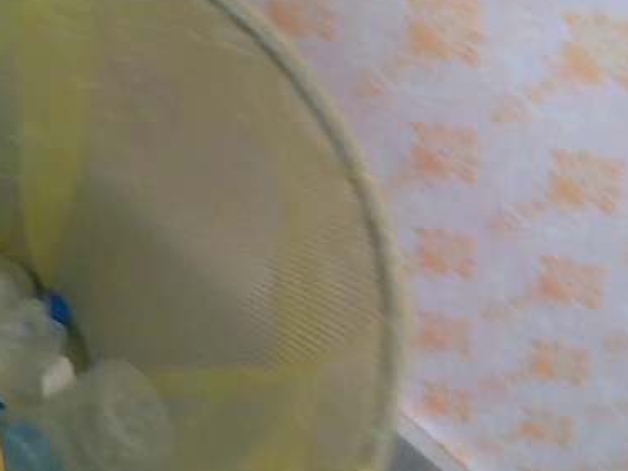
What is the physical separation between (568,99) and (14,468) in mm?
374

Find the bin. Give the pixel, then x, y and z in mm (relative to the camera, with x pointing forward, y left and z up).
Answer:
(359, 219), at (286, -20, 7)

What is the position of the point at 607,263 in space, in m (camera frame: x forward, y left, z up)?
(0.474, -0.211, -0.020)

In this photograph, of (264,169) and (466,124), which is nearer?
(264,169)

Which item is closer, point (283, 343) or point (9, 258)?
point (283, 343)

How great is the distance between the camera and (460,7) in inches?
15.27

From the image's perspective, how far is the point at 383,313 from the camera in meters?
0.27

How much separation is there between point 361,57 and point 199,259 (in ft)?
0.60

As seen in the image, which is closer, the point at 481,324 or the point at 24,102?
the point at 24,102

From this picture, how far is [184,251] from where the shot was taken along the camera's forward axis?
349 mm

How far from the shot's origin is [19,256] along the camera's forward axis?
414mm

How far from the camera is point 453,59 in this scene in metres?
0.41

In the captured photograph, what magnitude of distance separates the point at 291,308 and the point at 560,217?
25.2 cm

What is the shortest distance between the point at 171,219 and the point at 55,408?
0.11 m

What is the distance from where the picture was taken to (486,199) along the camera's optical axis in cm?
47.4

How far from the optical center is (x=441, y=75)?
42.2cm

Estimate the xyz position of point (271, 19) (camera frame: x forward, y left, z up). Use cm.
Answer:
(43.6, 2.9, 14.6)

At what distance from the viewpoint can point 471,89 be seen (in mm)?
421
